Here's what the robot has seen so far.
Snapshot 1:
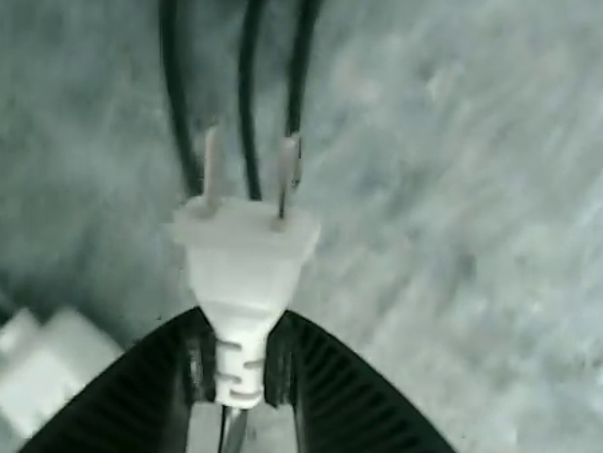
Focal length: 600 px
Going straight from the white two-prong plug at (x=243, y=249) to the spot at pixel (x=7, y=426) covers 0.132 m.
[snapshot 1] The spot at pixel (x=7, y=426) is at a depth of 0.188 m.
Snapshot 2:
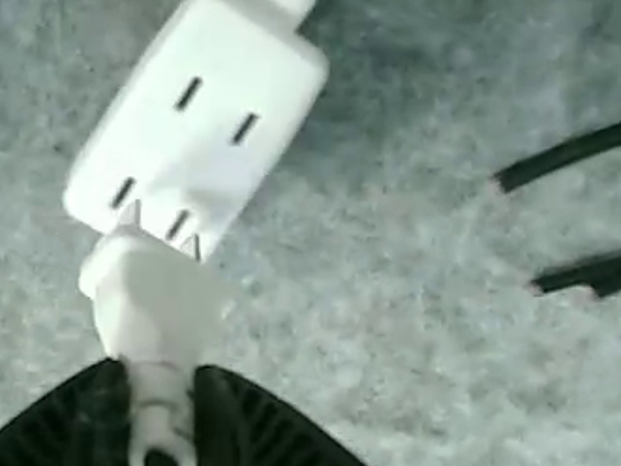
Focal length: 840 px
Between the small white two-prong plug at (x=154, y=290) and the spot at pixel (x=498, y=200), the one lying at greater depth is the spot at pixel (x=498, y=200).
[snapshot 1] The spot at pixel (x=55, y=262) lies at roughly 0.169 m from the camera.
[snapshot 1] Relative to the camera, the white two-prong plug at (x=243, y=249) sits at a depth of 0.102 m.
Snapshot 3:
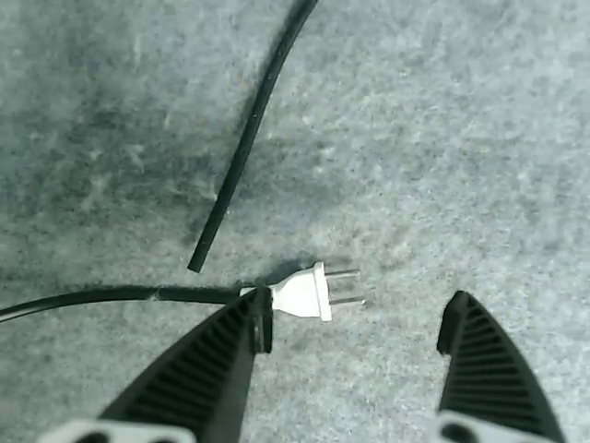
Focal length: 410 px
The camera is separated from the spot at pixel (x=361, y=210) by 0.177 m.
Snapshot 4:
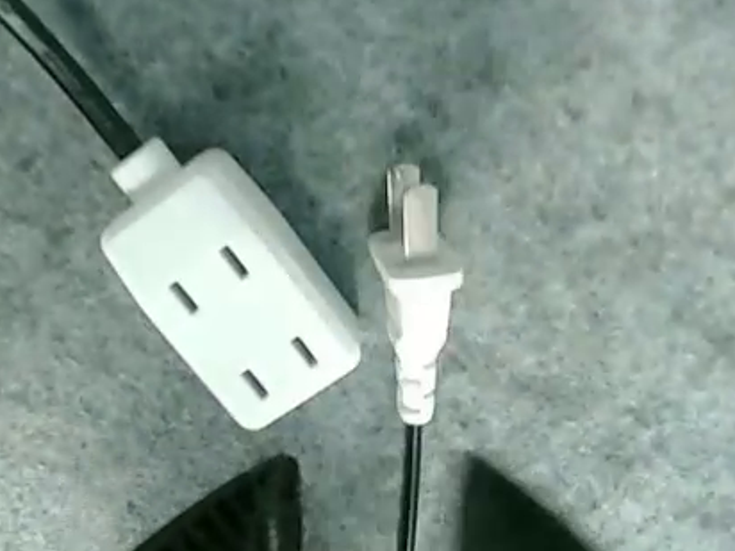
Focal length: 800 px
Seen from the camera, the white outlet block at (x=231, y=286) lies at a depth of 0.148 m.
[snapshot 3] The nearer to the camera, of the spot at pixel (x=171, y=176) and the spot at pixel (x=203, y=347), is the spot at pixel (x=203, y=347).
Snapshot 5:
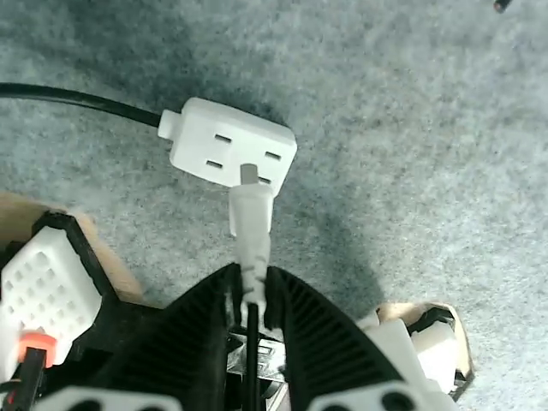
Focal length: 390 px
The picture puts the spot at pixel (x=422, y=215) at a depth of 0.200 m.
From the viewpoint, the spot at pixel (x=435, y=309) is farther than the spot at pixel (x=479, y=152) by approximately 0.050 m.
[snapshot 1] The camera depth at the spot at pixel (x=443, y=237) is 0.170 m.
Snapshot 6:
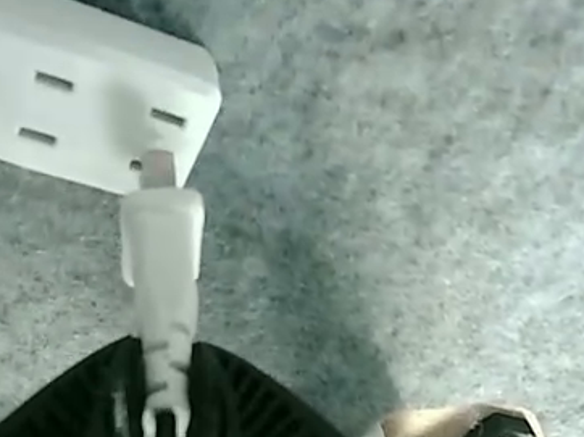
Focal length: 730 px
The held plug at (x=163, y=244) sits 0.122 m from the camera.
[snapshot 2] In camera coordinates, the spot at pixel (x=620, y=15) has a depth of 0.171 m.
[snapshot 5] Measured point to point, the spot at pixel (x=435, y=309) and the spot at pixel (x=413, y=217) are 0.070 m apart.
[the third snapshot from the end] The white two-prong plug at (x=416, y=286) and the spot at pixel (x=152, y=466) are 0.079 m apart.
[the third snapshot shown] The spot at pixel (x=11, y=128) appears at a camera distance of 0.178 m.
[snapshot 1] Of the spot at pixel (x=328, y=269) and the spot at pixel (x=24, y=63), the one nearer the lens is the spot at pixel (x=24, y=63).
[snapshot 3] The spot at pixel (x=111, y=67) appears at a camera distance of 0.176 m.
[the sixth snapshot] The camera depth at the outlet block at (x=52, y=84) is 0.132 m.
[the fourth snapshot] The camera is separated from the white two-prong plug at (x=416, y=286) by 0.148 m.
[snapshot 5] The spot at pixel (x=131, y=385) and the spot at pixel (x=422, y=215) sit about 0.163 m from each other.
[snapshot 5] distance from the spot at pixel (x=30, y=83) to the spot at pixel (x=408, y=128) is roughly 0.163 m
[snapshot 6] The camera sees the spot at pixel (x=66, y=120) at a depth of 0.136 m.
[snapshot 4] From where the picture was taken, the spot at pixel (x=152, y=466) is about 0.181 m away.
